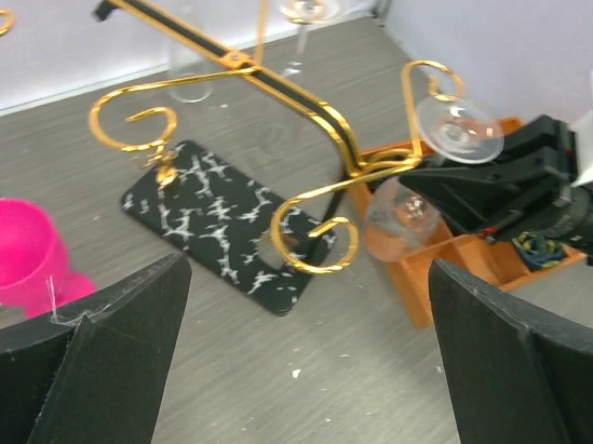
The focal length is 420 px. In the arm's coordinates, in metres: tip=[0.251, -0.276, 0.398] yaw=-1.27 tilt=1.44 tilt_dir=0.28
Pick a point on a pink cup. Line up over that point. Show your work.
Pink cup: pixel (17, 252)
Where the gripper would land: (243, 409)
Offset right in the picture ≈ -0.236 m
Offset up in the picture ≈ 0.118 m
Picture right, in the arm's axes = (cos(yaw), sin(yaw)) = (cos(-1.27), sin(-1.27)) = (0.296, -0.955)
Picture up, in the arm's axes = (-sin(yaw), cos(yaw)) = (0.955, 0.296)
Move = offset right × picture right + offset up × picture up = -0.236 × (0.296, -0.955) + 0.118 × (0.955, 0.296) = (0.043, 0.260) m
Goal = tip + move = (0.251, -0.276) + (0.043, 0.260) = (0.294, -0.016) m
Distance to move = √(0.043² + 0.260²) = 0.264 m
Lined up before the move (within 0.02 m)? 0.264 ≥ 0.02, so no
